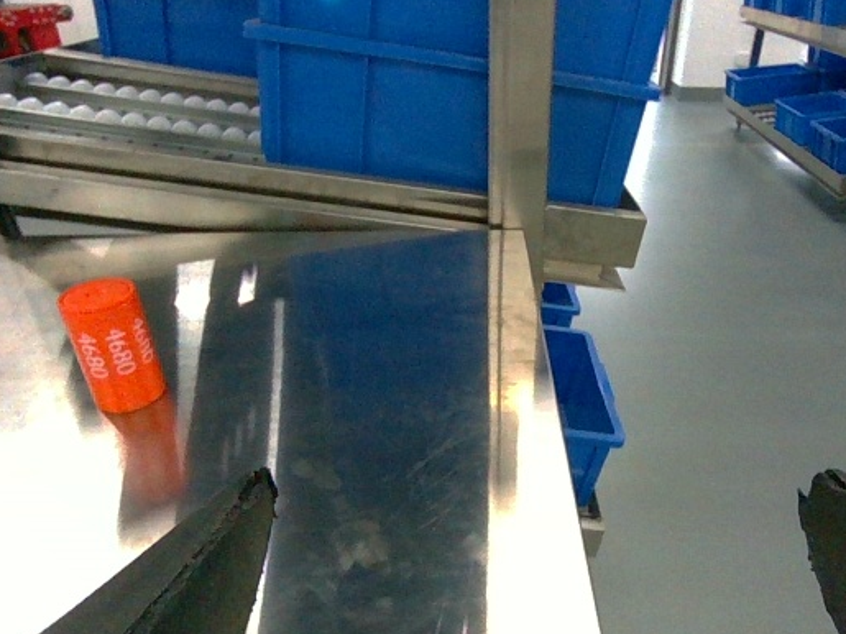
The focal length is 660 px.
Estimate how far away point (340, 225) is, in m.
0.777
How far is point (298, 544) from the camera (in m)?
0.358
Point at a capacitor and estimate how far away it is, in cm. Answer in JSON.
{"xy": [110, 345], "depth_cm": 43.2}
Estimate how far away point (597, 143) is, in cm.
79.5
